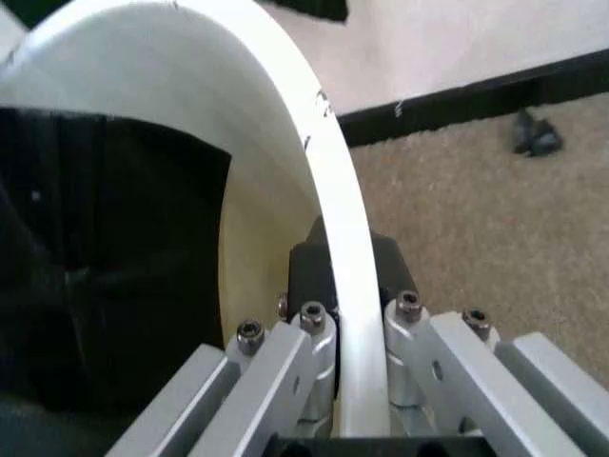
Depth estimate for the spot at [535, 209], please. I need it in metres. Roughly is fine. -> It's about 0.37 m away.
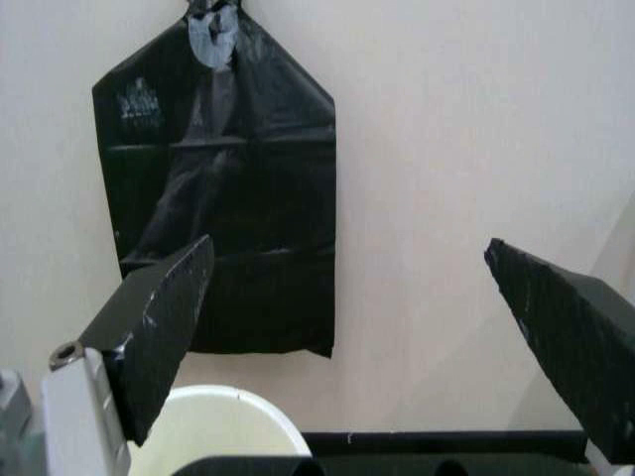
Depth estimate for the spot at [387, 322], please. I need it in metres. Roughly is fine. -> It's about 0.54 m away.
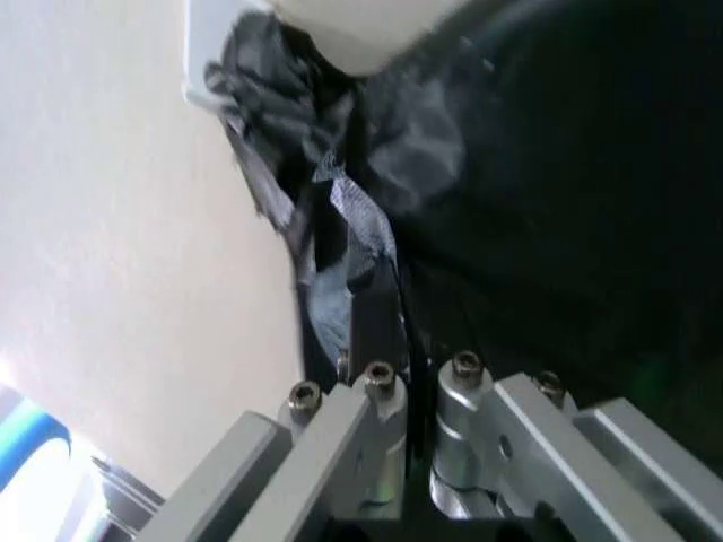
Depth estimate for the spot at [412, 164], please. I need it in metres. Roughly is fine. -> It's about 0.14 m away.
